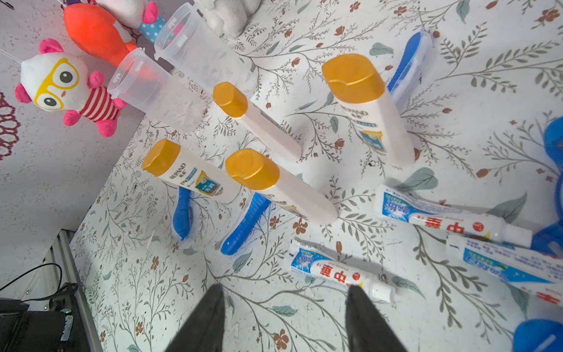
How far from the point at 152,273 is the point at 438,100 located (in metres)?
0.428

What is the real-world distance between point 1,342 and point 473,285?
58.1cm

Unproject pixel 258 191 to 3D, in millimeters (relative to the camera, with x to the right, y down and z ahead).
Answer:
(-17, 10, 197)

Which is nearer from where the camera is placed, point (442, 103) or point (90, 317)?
point (442, 103)

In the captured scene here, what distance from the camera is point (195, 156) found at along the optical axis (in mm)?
304

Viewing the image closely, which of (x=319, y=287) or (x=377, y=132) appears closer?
(x=377, y=132)

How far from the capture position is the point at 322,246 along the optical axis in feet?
0.871

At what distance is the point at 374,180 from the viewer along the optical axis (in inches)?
10.07

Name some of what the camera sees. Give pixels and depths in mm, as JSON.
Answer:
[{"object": "toothpaste tube", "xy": [335, 271], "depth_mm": 228}]

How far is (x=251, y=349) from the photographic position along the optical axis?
0.895ft

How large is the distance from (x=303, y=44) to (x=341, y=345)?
1.177 ft

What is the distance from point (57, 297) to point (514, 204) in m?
0.710

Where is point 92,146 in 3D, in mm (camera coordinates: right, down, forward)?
(-491, -74, 692)

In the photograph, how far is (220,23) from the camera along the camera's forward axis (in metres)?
0.539

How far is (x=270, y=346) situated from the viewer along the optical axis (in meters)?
0.263

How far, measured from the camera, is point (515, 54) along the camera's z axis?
0.217 m

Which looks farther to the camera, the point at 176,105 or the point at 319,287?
the point at 176,105

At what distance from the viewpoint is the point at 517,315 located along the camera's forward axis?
0.564 ft
